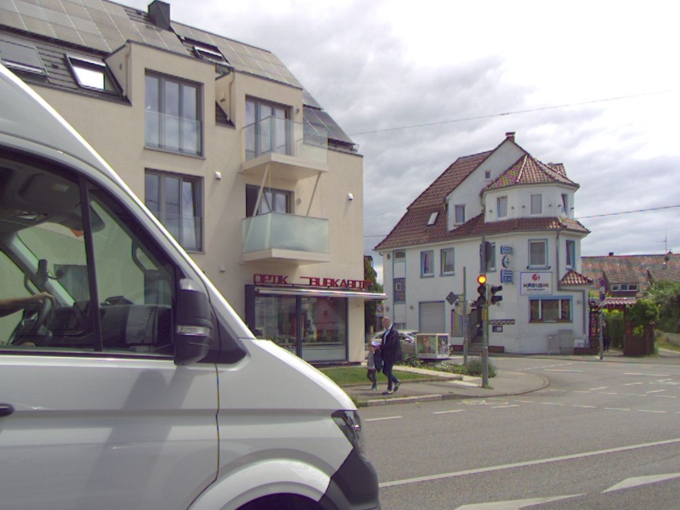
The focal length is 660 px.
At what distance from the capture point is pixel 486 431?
10.2m

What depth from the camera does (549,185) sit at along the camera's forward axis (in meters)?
43.8

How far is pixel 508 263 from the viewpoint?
4345cm

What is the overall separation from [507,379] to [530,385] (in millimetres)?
790

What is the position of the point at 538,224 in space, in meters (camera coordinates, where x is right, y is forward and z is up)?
(11.76, 42.77, 1.63)

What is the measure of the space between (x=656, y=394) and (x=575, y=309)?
25976 millimetres

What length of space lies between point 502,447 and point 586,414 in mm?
4568

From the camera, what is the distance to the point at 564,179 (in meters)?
44.7

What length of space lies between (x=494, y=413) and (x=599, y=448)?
12.6 ft

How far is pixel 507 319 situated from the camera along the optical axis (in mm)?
43196

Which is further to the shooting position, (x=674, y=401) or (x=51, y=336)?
(x=674, y=401)

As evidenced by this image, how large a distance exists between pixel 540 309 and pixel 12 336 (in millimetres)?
43021

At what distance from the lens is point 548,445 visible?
9.13 metres

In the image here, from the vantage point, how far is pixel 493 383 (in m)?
19.6

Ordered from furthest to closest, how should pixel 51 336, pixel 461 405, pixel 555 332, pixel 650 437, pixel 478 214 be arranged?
1. pixel 478 214
2. pixel 555 332
3. pixel 461 405
4. pixel 650 437
5. pixel 51 336

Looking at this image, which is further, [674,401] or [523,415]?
[674,401]

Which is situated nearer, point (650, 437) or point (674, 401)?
point (650, 437)

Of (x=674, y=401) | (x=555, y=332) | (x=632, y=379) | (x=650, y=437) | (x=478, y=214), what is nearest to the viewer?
(x=650, y=437)

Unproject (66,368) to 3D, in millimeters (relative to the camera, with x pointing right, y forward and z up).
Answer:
(-959, 2182, -383)

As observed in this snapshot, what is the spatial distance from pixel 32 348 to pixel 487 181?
44.7 meters

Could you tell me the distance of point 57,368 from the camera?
2159 millimetres

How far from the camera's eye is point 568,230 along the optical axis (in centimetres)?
4430

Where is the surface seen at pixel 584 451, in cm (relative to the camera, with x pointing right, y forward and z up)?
(303, 870, -240)
